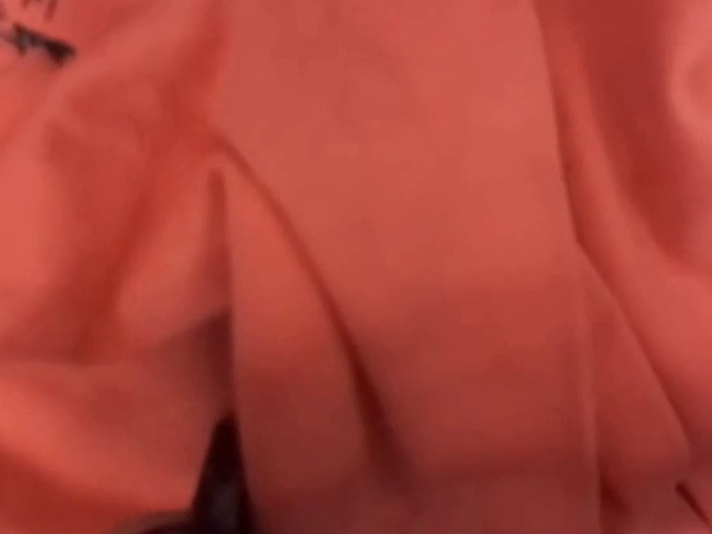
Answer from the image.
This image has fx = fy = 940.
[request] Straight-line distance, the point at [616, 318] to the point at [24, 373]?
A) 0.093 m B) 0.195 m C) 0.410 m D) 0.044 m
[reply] A
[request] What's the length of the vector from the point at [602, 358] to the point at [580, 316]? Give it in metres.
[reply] 0.010 m
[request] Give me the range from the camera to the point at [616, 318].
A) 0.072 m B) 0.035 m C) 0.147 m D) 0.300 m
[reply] C
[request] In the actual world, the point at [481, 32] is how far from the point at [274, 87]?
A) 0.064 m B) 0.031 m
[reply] B
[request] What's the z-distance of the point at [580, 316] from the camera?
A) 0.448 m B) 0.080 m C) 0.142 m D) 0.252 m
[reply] C
